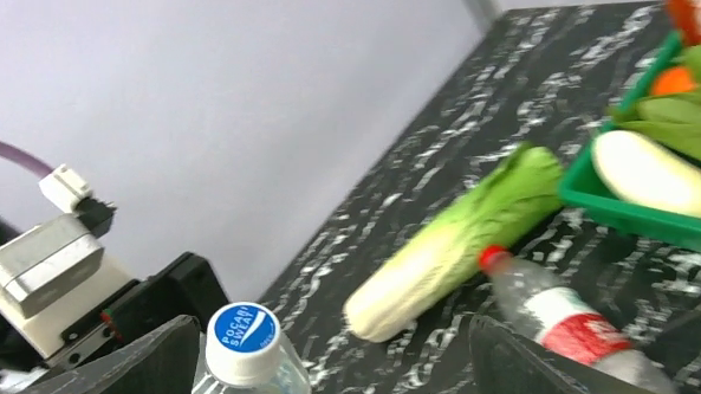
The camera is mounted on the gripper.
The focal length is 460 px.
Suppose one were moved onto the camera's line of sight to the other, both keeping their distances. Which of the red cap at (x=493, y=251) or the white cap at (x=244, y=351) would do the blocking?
The white cap.

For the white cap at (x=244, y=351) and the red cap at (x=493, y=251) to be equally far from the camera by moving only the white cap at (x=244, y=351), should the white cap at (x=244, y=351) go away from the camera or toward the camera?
Away from the camera.

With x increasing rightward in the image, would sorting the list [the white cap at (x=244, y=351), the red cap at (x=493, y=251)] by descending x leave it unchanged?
No.

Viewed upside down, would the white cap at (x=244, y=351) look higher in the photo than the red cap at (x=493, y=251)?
Yes.

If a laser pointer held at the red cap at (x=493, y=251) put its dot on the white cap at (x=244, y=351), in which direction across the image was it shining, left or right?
Left.

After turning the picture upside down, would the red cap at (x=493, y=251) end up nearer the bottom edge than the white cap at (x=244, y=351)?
Yes.

